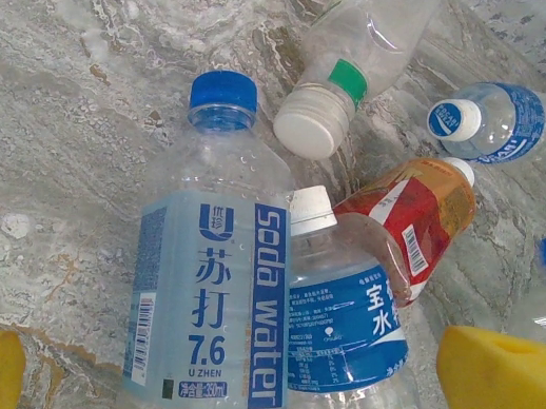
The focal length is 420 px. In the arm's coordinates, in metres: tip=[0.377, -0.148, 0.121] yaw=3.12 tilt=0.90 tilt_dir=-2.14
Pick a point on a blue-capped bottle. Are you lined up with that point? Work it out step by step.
Blue-capped bottle: pixel (207, 349)
Where the gripper would land if lowered vertically: (97, 335)
Offset right in the image ≈ 0.021 m
Offset up in the image ≈ -0.003 m
Image right, in the arm's axes = (cos(yaw), sin(yaw)) = (cos(3.12), sin(3.12)) = (-1.000, 0.022)
Image up, in the arm's axes = (-sin(yaw), cos(yaw)) = (-0.022, -1.000)
Move = offset right × image right + offset up × image up = 0.021 × (-1.000, 0.022) + (-0.003) × (-0.022, -1.000) = (-0.021, 0.003) m
Goal = tip + move = (0.377, -0.148) + (-0.021, 0.003) = (0.356, -0.145) m
Distance to move = √((-0.021)² + 0.003²) = 0.021 m
Lined up (within 0.02 m)? 0.021 ≥ 0.02, so no
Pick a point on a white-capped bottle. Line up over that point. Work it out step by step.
White-capped bottle: pixel (492, 122)
Where the gripper would land if lowered vertically: (97, 335)
Offset right in the image ≈ 0.259 m
Offset up in the image ≈ 0.145 m
Image right, in the arm's axes = (cos(yaw), sin(yaw)) = (cos(3.12), sin(3.12)) = (-1.000, 0.022)
Image up, in the arm's axes = (-sin(yaw), cos(yaw)) = (-0.022, -1.000)
Move = offset right × image right + offset up × image up = 0.259 × (-1.000, 0.022) + 0.145 × (-0.022, -1.000) = (-0.262, -0.139) m
Goal = tip + move = (0.377, -0.148) + (-0.262, -0.139) = (0.115, -0.287) m
Distance to move = √((-0.262)² + (-0.139)²) = 0.297 m
Already lined up (within 0.02 m)? 0.297 ≥ 0.02, so no
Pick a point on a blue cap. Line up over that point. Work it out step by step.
Blue cap: pixel (225, 88)
Where the gripper would land if lowered vertically: (97, 335)
Offset right in the image ≈ 0.035 m
Offset up in the image ≈ 0.107 m
Image right, in the arm's axes = (cos(yaw), sin(yaw)) = (cos(3.12), sin(3.12)) = (-1.000, 0.022)
Image up, in the arm's axes = (-sin(yaw), cos(yaw)) = (-0.022, -1.000)
Move = offset right × image right + offset up × image up = 0.035 × (-1.000, 0.022) + 0.107 × (-0.022, -1.000) = (-0.037, -0.106) m
Goal = tip + move = (0.377, -0.148) + (-0.037, -0.106) = (0.340, -0.254) m
Distance to move = √((-0.037)² + (-0.106)²) = 0.112 m
Already lined up (within 0.02 m)? 0.112 ≥ 0.02, so no
